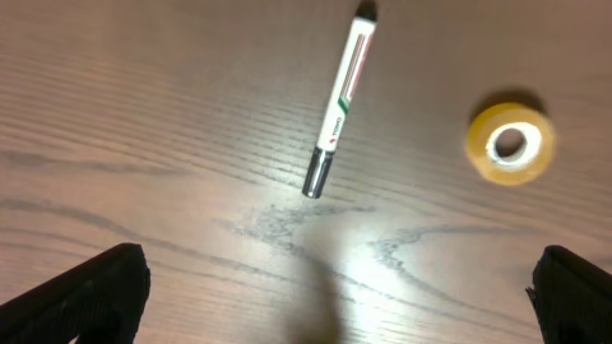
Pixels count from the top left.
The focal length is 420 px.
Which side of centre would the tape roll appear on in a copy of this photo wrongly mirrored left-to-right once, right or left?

Left

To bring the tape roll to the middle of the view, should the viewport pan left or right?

Right

